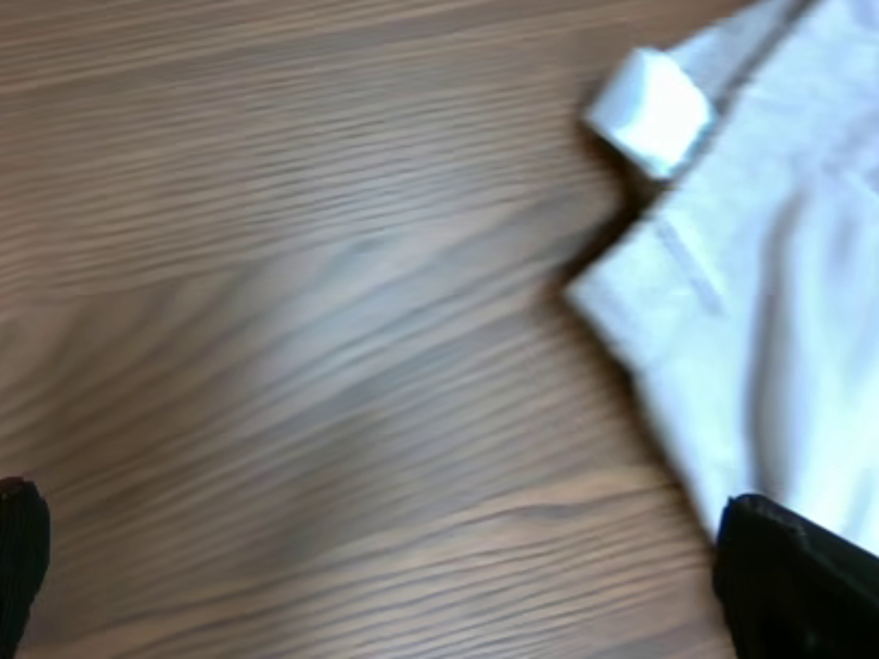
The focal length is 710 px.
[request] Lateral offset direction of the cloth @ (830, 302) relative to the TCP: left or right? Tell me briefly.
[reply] Right, no doubt.
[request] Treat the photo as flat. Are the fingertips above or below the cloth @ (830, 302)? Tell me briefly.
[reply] The fingertips appear below the cloth @ (830, 302) in the photo.
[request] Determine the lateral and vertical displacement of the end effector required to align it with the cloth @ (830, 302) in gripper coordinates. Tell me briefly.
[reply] It's 7.3 in to the right and 2.7 in down.
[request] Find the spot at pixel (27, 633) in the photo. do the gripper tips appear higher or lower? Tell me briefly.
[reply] The gripper tips are higher in the photo.
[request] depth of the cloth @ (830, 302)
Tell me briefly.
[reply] Roughly 11.5 in.
